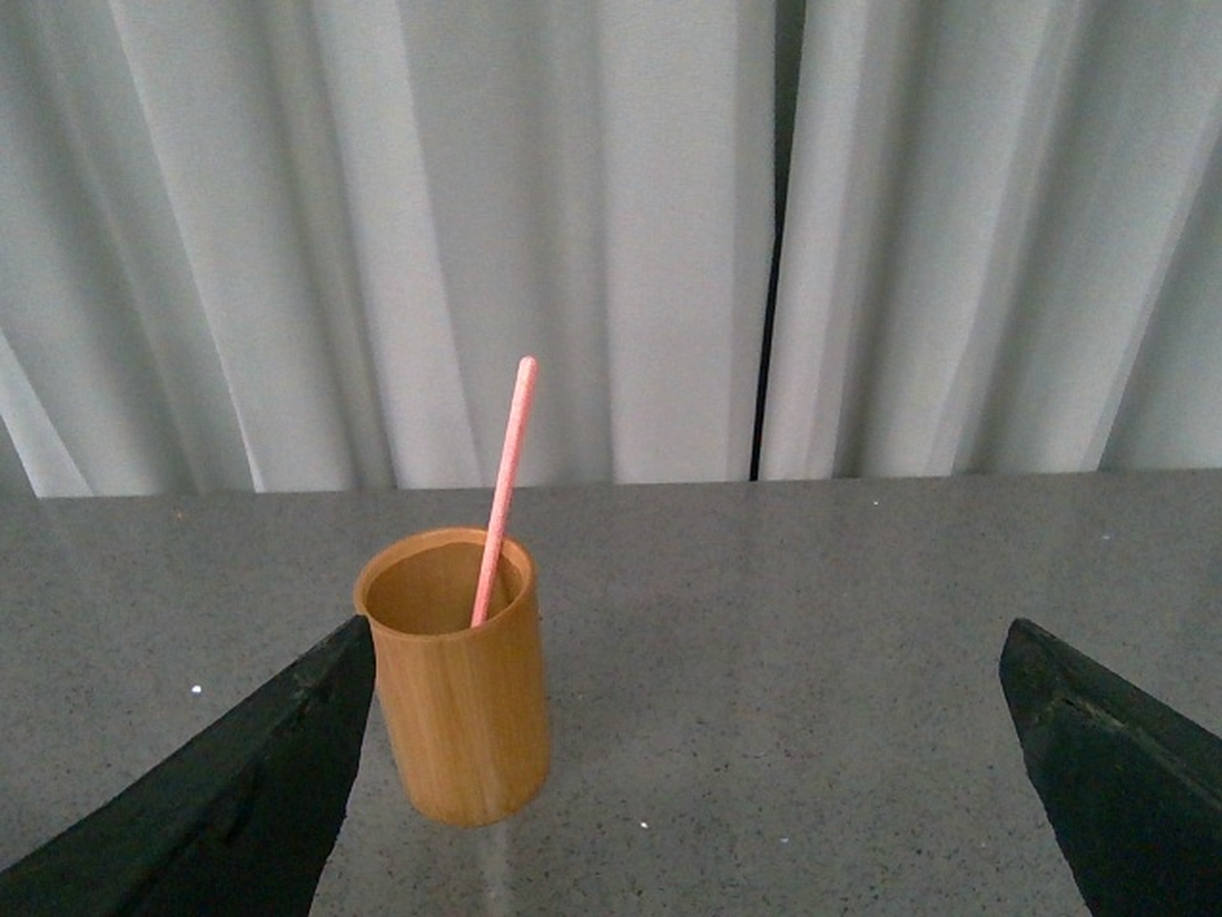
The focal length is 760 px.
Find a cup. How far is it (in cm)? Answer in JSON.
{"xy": [461, 688], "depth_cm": 32.4}
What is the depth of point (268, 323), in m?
0.578
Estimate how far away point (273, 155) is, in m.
0.531
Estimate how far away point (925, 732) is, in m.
0.426
